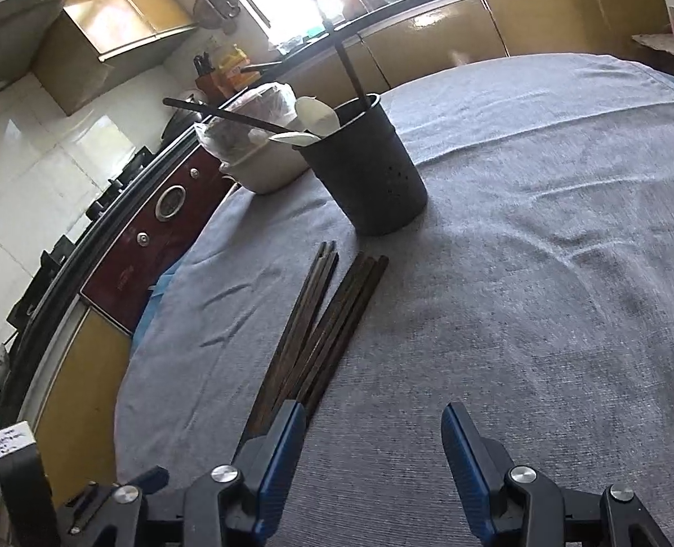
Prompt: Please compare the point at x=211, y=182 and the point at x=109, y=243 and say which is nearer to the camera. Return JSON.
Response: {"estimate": "point at x=109, y=243"}

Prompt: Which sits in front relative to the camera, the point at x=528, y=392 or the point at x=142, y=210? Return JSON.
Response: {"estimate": "point at x=528, y=392"}

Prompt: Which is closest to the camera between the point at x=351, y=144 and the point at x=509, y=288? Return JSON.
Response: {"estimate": "point at x=509, y=288"}

